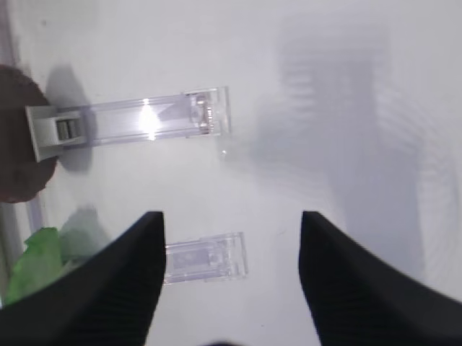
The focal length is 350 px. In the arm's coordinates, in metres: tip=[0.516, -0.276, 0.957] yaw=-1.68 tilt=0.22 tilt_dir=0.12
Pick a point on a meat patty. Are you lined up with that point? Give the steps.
Meat patty: pixel (18, 136)
Where the gripper would land: (241, 158)
Error right in the picture ≈ -0.144 m
Error up in the picture ≈ 0.022 m
Picture right, in the arm's axes = (cos(yaw), sin(yaw)) = (cos(-1.68), sin(-1.68)) = (-0.109, -0.994)
Picture up, in the arm's axes = (-sin(yaw), cos(yaw)) = (0.994, -0.109)
Move = error right · picture right + error up · picture up = -0.144 · (-0.109, -0.994) + 0.022 · (0.994, -0.109) = (0.038, 0.141) m
Target = tip + move = (0.516, -0.276) + (0.038, 0.141) = (0.554, -0.135) m
Length of the move = √(0.038² + 0.141²) = 0.146 m
Lined up (within 0.02 m)? 0.146 ≥ 0.02, so no
